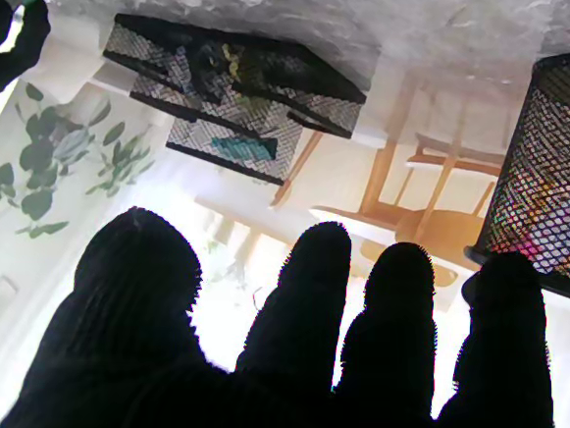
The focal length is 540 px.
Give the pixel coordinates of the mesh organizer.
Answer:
(233, 93)

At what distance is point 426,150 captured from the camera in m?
0.639

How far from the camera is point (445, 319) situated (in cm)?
53.0

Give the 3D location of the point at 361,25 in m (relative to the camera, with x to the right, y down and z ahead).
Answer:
(0.041, -0.100, 0.277)

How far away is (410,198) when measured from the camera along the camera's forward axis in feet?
2.074

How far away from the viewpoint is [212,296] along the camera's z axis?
32.01 inches

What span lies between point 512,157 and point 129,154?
2.975 feet

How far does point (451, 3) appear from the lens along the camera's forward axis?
8.12 inches

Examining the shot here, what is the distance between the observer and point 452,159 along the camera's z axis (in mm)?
613

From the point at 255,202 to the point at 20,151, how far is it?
597mm

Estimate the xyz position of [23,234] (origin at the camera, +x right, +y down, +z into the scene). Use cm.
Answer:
(-48.6, 3.5, 111.8)

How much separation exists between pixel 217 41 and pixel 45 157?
84.4 centimetres

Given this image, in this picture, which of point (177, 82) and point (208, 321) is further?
point (208, 321)

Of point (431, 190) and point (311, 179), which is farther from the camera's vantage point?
point (311, 179)

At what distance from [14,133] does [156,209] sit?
0.422 m

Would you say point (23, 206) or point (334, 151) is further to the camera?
point (23, 206)

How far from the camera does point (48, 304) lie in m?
1.016

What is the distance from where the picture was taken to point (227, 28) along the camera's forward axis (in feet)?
1.290
